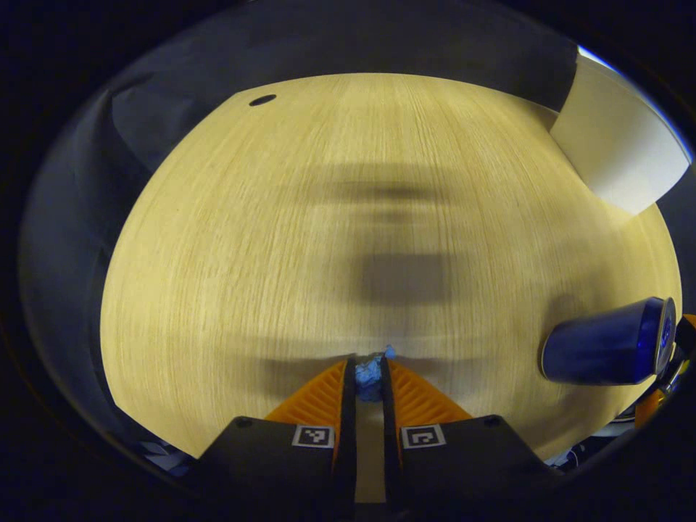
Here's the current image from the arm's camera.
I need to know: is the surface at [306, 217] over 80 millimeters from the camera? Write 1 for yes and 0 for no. 1
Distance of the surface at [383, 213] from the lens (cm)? roughly 19.2 centimeters
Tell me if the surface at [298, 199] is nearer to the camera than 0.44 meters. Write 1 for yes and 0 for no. 1
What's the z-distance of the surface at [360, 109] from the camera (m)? roughly 0.268 meters
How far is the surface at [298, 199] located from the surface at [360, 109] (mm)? roughly 201 millimeters
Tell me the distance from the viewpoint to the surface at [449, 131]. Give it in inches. roughly 9.1 inches
